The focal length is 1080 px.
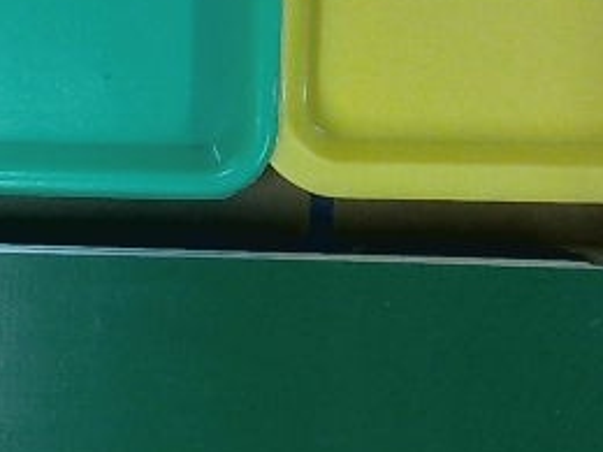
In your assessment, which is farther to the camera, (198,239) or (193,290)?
(198,239)

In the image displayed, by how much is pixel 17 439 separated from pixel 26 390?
1.9 centimetres

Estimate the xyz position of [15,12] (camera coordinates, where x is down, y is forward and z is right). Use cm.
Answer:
(-9.0, 44.2, -11.9)

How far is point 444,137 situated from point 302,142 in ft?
0.218

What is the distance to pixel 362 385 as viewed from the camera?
1.318ft

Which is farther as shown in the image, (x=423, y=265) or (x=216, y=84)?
(x=216, y=84)

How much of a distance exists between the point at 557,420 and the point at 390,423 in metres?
0.060

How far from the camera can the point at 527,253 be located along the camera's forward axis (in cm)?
45.5

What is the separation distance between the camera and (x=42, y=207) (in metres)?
0.453

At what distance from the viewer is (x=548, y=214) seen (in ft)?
1.553

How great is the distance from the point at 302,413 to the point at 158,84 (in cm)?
14.9

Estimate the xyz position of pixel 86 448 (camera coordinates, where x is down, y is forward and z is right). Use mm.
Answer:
(83, 395, -80)

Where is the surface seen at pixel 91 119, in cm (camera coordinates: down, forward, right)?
(-4.5, 44.8, -8.8)

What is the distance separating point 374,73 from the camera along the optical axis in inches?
18.09

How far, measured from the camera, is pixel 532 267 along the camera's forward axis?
40.2 centimetres

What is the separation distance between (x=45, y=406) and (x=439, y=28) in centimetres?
22.2

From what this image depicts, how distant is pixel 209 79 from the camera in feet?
1.472

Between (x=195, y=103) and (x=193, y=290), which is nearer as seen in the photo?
(x=193, y=290)

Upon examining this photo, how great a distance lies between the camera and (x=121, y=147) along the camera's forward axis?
0.446m

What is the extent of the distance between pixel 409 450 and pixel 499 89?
0.514 feet

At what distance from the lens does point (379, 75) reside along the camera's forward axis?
460mm
